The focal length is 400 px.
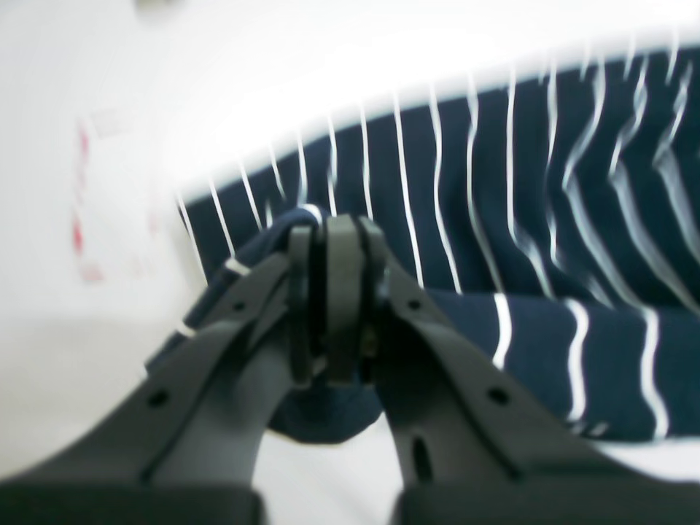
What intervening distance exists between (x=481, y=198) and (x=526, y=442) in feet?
0.842

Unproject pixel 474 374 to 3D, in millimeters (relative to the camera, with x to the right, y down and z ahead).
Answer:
(21, 19, 68)

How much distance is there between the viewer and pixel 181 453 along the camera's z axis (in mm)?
55

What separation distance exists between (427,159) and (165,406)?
11.13 inches

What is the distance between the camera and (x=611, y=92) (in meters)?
0.289

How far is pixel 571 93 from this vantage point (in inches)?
11.67

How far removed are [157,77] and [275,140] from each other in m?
0.168

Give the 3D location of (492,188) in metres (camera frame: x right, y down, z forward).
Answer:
(0.102, -0.053, 0.291)

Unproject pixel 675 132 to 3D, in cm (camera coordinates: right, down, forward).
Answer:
(21.9, -8.8, 27.4)

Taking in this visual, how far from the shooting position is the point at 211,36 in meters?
0.400

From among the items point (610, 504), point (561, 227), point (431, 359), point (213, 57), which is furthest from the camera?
point (213, 57)

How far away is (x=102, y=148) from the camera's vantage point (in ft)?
1.272

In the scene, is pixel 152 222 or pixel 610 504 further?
pixel 152 222

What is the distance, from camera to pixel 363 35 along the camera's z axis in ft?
1.165

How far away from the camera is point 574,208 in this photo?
0.913 feet

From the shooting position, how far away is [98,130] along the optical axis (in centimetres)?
39.7

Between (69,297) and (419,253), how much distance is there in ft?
1.010

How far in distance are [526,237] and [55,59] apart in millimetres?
548

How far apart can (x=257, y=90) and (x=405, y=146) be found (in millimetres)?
155

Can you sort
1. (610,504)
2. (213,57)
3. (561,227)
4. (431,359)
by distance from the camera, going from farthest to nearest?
(213,57) → (561,227) → (431,359) → (610,504)

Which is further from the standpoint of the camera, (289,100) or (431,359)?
(289,100)

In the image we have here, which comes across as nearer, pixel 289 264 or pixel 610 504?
pixel 610 504

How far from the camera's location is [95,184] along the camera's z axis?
37.5 cm
